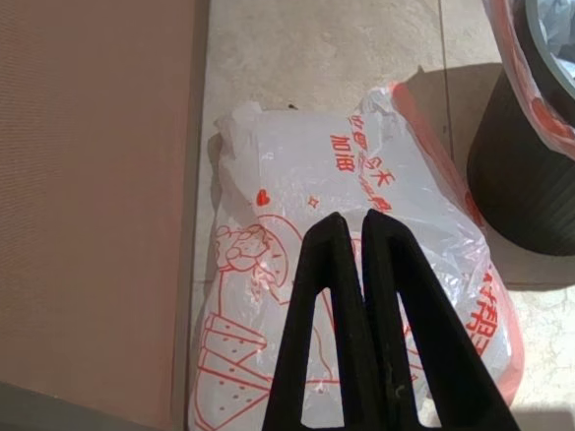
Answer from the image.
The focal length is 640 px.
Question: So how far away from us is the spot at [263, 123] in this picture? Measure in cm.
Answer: 67.2 cm.

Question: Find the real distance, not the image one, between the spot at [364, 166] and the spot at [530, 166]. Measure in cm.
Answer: 16.9 cm.

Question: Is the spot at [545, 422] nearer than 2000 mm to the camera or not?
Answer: Yes.

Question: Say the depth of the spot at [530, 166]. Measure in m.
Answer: 0.577 m.

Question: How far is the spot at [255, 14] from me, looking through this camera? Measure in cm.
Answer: 87.5 cm.

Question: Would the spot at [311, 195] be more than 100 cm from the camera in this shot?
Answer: No.

